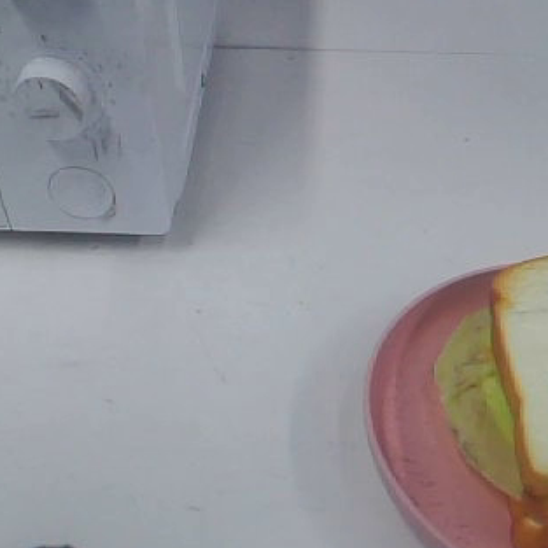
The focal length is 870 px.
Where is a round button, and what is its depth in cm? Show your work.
Position in the image: (83, 193)
Endpoints: (49, 192), (112, 192)
Span in the image = 112 - 49 = 63 px
True span ~ 3.6 cm
Distance = focal length * true span / span in the image = 870 * 3.6 / 63 = 49.7 cm
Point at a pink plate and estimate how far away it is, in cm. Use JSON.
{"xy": [456, 510], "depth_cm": 40.8}
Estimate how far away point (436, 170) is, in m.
0.592
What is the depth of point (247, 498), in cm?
41.8
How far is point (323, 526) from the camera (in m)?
0.409
